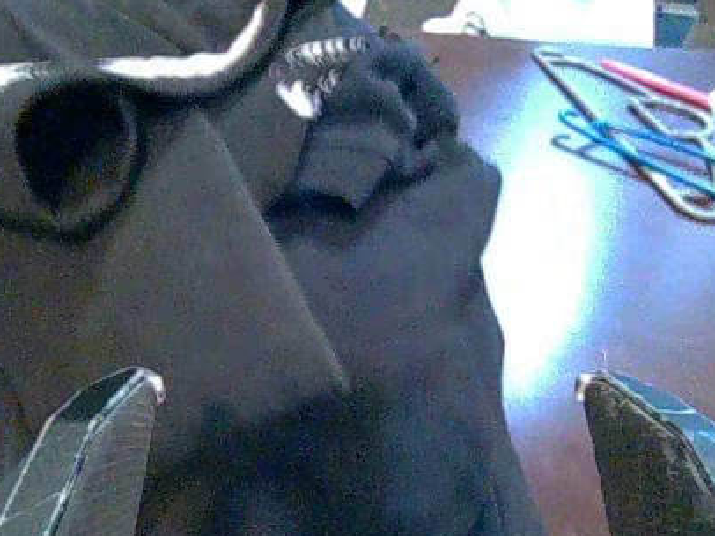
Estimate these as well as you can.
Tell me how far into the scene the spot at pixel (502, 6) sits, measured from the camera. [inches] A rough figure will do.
Approximately 41 in.

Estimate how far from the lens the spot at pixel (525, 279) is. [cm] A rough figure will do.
Approximately 41 cm.

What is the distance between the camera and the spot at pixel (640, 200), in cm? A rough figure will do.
Approximately 49 cm.

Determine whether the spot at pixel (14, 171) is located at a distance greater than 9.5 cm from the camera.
Yes.

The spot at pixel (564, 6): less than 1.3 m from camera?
Yes.

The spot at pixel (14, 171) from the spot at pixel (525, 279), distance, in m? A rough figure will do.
Approximately 0.30 m.

